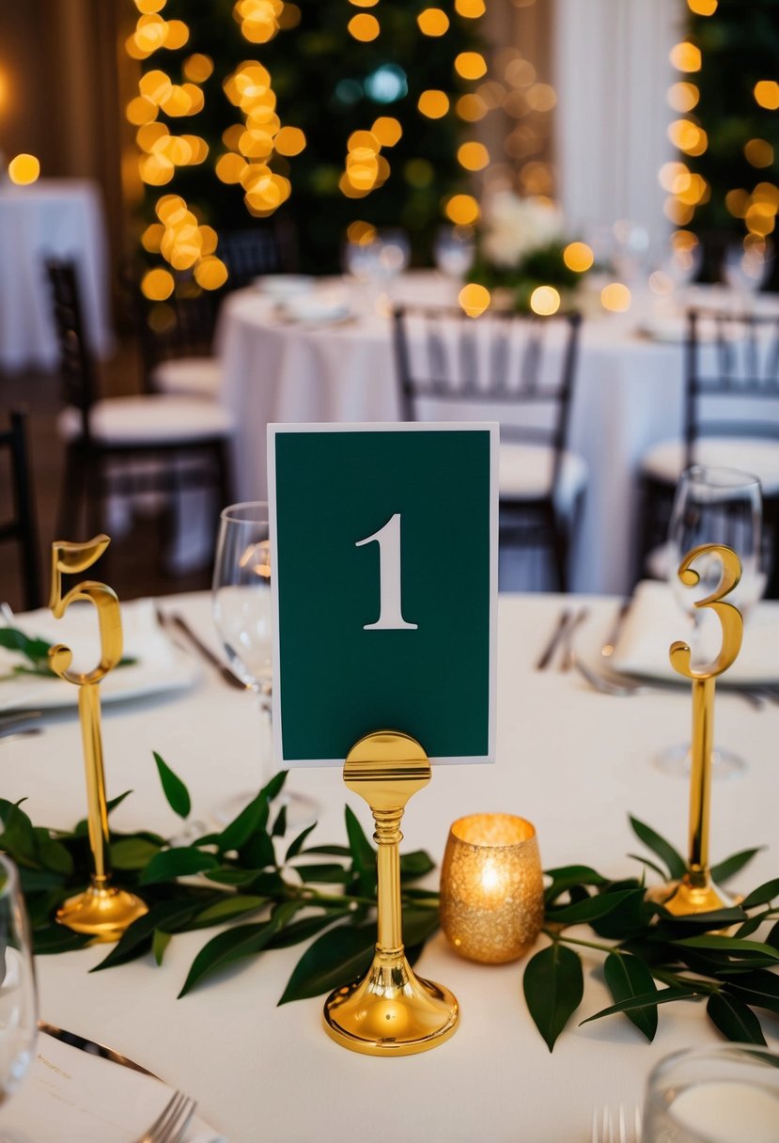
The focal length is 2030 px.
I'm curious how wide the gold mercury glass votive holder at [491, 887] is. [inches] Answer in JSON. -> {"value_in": 2.1}
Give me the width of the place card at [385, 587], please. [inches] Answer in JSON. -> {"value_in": 4.2}
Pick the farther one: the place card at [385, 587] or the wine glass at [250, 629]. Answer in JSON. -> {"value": "wine glass"}
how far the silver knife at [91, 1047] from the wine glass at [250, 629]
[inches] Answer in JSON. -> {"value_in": 13.4}
